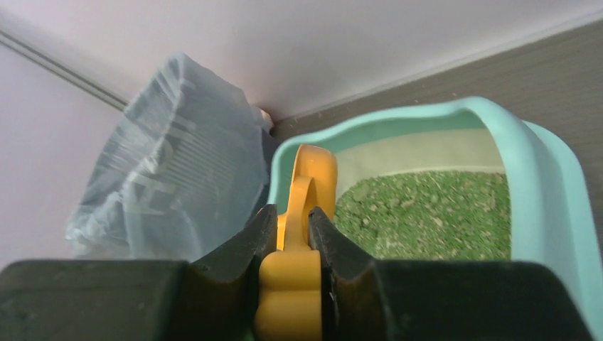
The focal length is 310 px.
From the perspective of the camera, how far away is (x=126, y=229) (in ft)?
1.11

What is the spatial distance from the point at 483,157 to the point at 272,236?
1.116 feet

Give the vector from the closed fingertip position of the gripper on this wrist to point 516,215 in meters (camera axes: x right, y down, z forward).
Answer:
(0.151, 0.010, 0.056)

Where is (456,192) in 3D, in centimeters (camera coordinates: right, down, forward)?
(19.9, 2.2, 38.2)

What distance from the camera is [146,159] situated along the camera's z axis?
1.046 ft

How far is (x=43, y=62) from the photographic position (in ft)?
2.40

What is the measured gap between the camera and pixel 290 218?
6.03 inches

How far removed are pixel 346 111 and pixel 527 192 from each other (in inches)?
17.24

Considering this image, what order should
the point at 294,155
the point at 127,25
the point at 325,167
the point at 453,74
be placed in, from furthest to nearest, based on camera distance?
the point at 127,25, the point at 453,74, the point at 294,155, the point at 325,167

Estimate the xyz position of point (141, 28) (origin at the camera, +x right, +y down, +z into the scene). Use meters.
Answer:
(-0.307, -0.287, 0.597)

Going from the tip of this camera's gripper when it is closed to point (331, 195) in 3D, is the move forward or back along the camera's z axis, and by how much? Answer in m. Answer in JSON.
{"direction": "forward", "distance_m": 0.046}

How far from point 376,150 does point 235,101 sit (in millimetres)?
210

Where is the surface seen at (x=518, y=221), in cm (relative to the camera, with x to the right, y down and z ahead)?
(14.7, 3.1, 20.3)

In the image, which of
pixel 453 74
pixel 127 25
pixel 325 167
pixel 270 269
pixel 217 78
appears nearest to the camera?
pixel 270 269

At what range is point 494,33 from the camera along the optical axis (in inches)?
17.87

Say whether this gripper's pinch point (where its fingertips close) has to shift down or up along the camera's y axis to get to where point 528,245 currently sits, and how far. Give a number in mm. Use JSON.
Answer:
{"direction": "down", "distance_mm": 27}

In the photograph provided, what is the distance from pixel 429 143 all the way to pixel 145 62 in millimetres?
631

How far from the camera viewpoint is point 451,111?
27.1cm

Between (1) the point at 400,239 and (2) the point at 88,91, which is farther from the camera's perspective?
(2) the point at 88,91

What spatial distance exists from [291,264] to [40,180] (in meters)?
0.88

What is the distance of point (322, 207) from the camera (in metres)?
0.19

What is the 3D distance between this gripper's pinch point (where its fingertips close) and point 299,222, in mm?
7

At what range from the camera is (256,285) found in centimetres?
8.2

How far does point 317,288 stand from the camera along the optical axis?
76 mm

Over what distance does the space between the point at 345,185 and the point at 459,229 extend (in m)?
0.18

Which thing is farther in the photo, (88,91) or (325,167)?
(88,91)

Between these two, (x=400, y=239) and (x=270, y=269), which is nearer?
(x=270, y=269)
